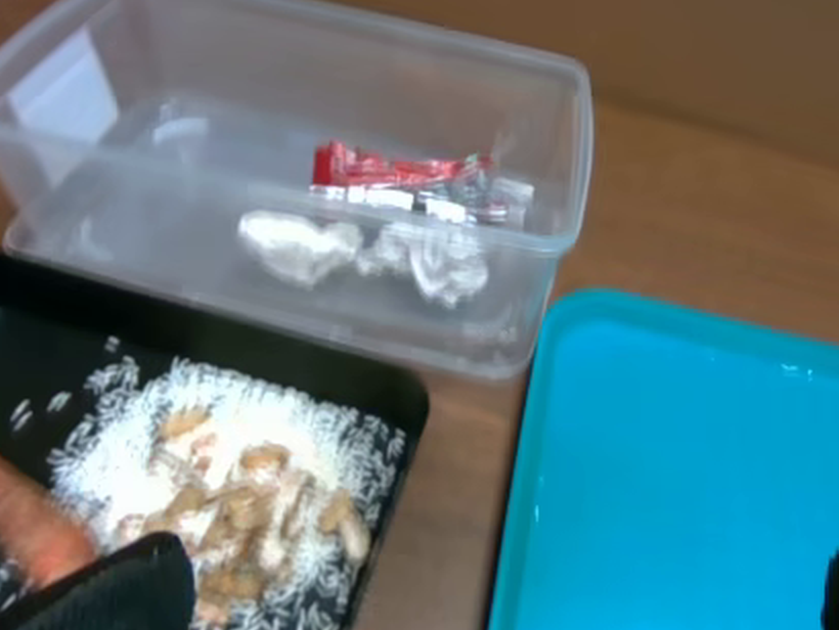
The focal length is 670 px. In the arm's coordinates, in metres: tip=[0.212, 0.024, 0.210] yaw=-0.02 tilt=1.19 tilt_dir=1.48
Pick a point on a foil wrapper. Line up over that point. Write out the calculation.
Foil wrapper: pixel (301, 250)
Where the gripper would land: below the image
Offset right in the image ≈ -0.088 m
Offset up in the image ≈ 0.249 m
Image right, in the arm's axes = (cos(yaw), sin(yaw)) = (cos(-0.02), sin(-0.02)) = (1.000, -0.020)
Image up, in the arm's axes = (-sin(yaw), cos(yaw)) = (0.020, 1.000)
Move = offset right · image right + offset up · image up = -0.088 · (1.000, -0.020) + 0.249 · (0.020, 1.000) = (-0.083, 0.251) m
Goal = tip + move = (0.212, 0.024) + (-0.083, 0.251) = (0.129, 0.275) m
Distance to move = √((-0.083)² + 0.251²) = 0.264 m
Already lined up (within 0.02 m)? 0.264 ≥ 0.02, so no
